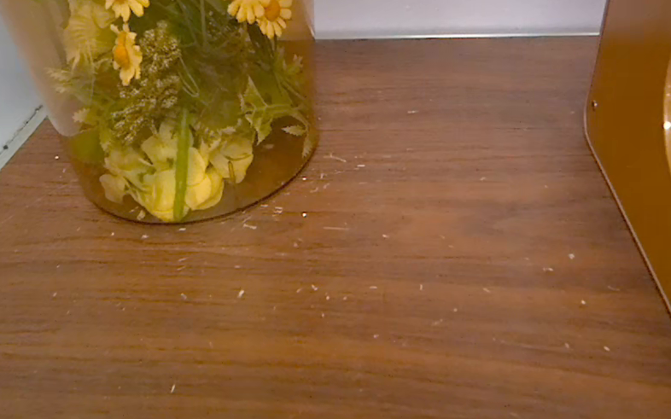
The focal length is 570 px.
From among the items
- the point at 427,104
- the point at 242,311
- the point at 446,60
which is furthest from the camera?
the point at 446,60

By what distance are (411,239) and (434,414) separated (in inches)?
3.33

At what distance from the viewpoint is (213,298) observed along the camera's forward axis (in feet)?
0.887

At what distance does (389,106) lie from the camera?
0.371 m

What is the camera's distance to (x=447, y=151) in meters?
0.334

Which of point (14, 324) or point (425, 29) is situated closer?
point (14, 324)

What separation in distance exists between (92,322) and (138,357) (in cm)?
3.2

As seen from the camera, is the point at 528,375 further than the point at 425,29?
No

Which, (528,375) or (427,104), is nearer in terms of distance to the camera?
(528,375)

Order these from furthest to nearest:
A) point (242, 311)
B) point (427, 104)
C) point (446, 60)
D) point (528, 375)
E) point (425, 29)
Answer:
1. point (425, 29)
2. point (446, 60)
3. point (427, 104)
4. point (242, 311)
5. point (528, 375)

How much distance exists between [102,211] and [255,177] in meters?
0.087

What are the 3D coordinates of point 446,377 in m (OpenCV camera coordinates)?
(0.043, 0.060, 0.234)

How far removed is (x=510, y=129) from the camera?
344 mm

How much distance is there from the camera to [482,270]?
0.886 ft

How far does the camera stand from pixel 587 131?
32.6 centimetres

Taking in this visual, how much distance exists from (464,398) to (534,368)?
1.23 inches

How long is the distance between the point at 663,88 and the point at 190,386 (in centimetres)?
22.5

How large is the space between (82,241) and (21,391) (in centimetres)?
7.9

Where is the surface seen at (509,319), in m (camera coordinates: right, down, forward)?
(0.074, 0.042, 0.250)

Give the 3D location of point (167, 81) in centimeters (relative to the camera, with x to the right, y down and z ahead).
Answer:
(-7.6, -5.5, 25.9)

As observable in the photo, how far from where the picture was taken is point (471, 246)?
0.921ft

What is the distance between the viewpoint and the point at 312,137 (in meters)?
0.335

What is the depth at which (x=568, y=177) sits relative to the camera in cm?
31.0
